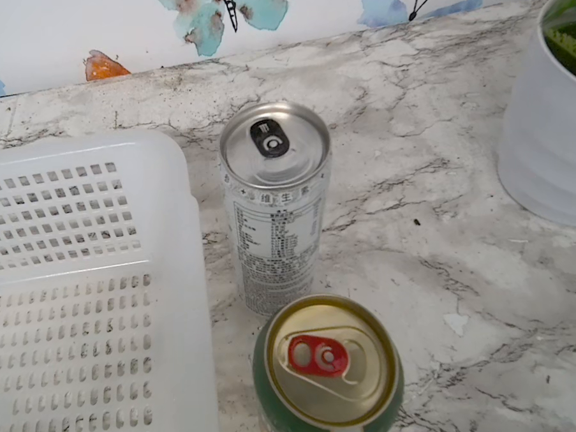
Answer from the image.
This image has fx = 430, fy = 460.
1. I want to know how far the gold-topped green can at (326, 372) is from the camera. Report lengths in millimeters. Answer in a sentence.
Measured from the camera, the gold-topped green can at (326, 372) is 186 mm away.
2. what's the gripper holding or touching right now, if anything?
nothing visible
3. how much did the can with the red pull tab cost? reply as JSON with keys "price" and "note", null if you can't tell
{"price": null, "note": "can't tell the price from the photo"}
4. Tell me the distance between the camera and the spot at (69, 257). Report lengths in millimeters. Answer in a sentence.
The depth of the spot at (69, 257) is 313 mm.
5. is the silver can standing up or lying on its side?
standing upright
